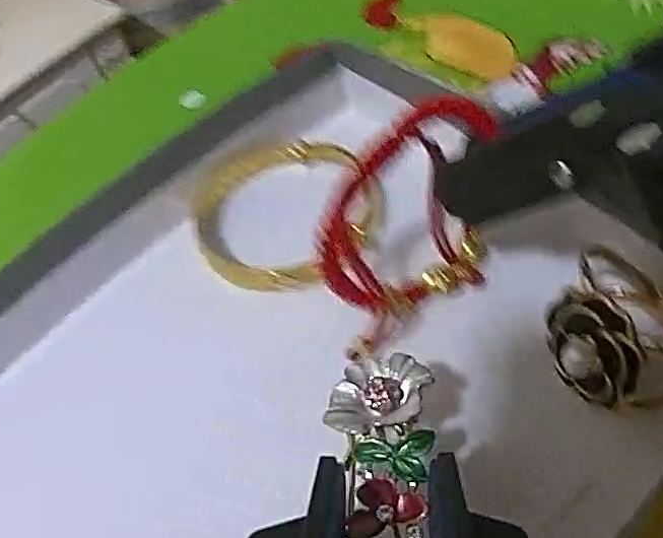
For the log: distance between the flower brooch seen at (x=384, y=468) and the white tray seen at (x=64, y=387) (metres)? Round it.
Approximately 0.11 metres.
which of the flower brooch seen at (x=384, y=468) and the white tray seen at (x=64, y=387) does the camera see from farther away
the white tray
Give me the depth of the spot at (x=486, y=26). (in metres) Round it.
Somewhere near 0.26 metres.
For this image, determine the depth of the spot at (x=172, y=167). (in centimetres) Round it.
Somewhere near 20 centimetres.
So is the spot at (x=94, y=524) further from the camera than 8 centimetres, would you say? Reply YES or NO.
YES
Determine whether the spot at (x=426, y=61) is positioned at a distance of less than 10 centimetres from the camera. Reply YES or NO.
NO
